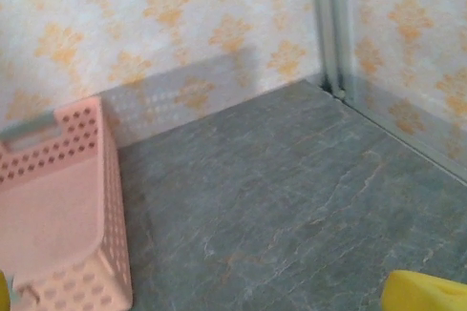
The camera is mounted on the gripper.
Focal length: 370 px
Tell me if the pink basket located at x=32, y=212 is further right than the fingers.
No.
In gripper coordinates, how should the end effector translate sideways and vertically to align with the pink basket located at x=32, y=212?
Left: 19.7 centimeters, then down: 19.6 centimeters.
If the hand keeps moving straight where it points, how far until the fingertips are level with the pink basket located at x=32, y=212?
Approx. 30.3 centimeters.
